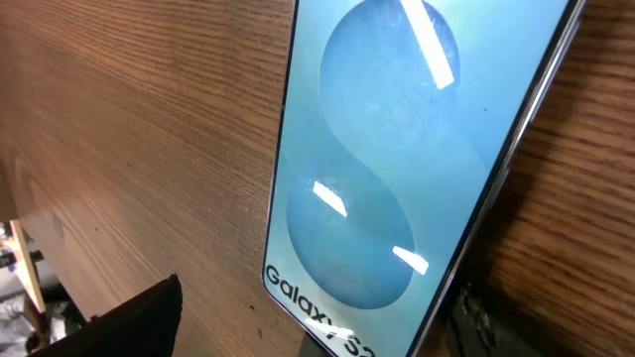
Operator: What is the distance between the camera and pixel 422,261 (inches)? A rough figure will do.
Robot: It's roughly 3 in from the lens.
Operator: Next: pixel 70,34 or pixel 307,116, which is closer to the camera?
Robot: The nearer one is pixel 307,116.
Operator: pixel 509,44 further than 1.1 in from cam
Yes or no?
Robot: yes
Operator: Measure the straight-line distance from pixel 422,261 to pixel 307,116. Give it in inches. A rough figure will do.
Robot: Roughly 2 in.
Operator: What's nearer the camera in this picture, pixel 258,221 or pixel 601,98?
Robot: The nearer one is pixel 601,98.
Operator: what depth is pixel 93,187 at
Give it in inches. A rough figure will do.
Robot: It's about 11 in away.
Operator: How far is it from pixel 509,44 over to pixel 601,98 (inches)? A rough figure will do.
Robot: It comes to 1 in.
